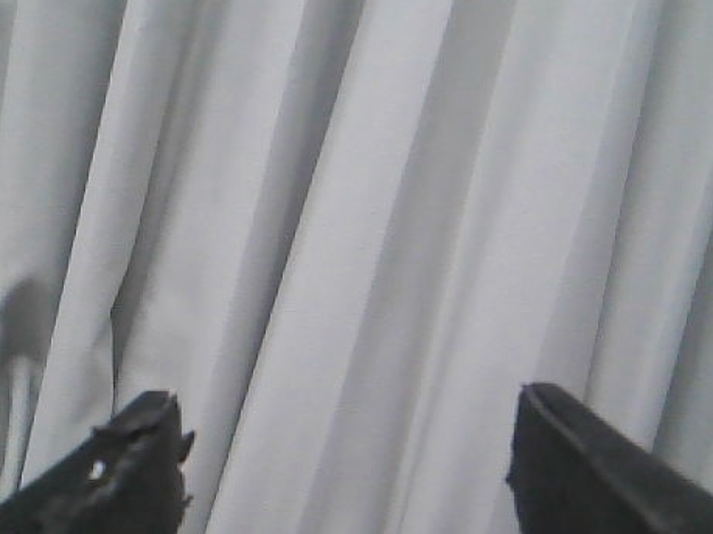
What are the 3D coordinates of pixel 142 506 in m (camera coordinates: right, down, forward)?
(-0.026, 0.029, 0.093)

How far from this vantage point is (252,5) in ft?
2.116

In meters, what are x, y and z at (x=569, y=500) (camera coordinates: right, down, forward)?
(0.025, 0.028, 0.093)

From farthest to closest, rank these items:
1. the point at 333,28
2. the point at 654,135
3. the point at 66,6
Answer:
the point at 654,135
the point at 333,28
the point at 66,6

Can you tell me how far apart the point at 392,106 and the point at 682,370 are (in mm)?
397

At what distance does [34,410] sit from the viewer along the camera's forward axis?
2.147 ft

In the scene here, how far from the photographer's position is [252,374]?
68.7cm

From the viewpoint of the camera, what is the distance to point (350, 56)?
0.670m

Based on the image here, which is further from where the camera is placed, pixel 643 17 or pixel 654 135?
pixel 654 135

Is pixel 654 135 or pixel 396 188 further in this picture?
pixel 654 135

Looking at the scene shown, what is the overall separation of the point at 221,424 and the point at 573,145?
394 mm

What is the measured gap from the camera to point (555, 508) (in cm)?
9.7

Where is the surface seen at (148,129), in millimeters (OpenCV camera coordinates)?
(-173, -115, 636)

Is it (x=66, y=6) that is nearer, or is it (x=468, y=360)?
(x=66, y=6)

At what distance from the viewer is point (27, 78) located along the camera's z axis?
611 millimetres

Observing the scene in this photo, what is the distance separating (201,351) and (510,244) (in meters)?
0.289

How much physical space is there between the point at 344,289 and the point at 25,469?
30.7cm

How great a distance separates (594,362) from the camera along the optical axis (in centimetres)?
73.8

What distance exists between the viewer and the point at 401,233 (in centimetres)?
67.2

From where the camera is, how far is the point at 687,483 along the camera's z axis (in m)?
0.085

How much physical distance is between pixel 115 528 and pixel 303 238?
586mm

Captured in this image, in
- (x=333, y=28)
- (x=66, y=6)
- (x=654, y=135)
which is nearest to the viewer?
(x=66, y=6)
